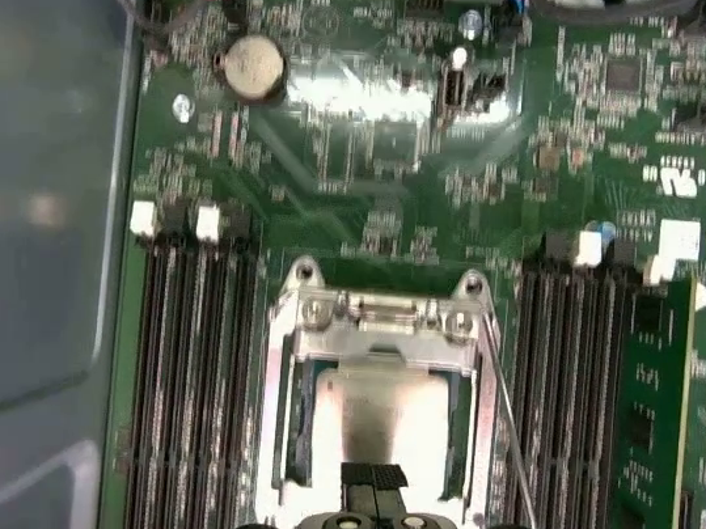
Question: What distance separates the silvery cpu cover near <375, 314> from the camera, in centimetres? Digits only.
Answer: 16.6

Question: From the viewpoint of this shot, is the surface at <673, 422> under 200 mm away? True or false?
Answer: true

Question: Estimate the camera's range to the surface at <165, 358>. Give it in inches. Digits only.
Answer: 6.7

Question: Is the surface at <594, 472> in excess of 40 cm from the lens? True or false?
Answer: false

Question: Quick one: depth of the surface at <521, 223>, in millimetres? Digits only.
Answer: 173

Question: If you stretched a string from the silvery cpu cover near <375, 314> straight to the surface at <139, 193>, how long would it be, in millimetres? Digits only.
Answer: 90

